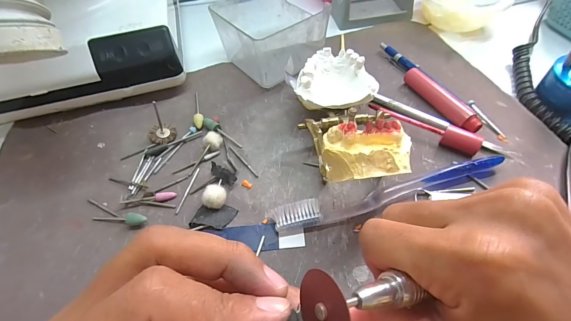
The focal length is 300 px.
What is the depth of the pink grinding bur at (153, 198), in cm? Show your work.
Edges: (121, 200), (177, 195)
True size parallel to the image plane ≈ 4.6 cm
Apparent size = √((177 − 121)² + (200 − 195)²) = 56 px
Depth = focal length × true size / apparent size = 300 × 4.6 / 56 = 24.6 cm
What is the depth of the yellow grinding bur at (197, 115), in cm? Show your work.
Edges: (197, 92), (195, 127)
True size parallel to the image plane ≈ 3.4 cm
Apparent size = √((197 − 195)² + (127 − 92)²) = 35 px
Depth = focal length × true size / apparent size = 300 × 3.4 / 35 = 29.1 cm
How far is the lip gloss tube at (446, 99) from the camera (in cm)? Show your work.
Edges: (405, 73), (479, 129)
True size parallel to the image plane ≈ 8.9 cm
Apparent size = √((479 − 405)² + (129 − 73)²) = 93 px
Depth = focal length × true size / apparent size = 300 × 8.9 / 93 = 28.7 cm
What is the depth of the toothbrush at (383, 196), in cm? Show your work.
Edges: (268, 217), (503, 161)
True size parallel to the image plane ≈ 18.7 cm
Apparent size = √((503 − 268)² + (217 − 161)²) = 242 px
Depth = focal length × true size / apparent size = 300 × 18.7 / 242 = 23.2 cm
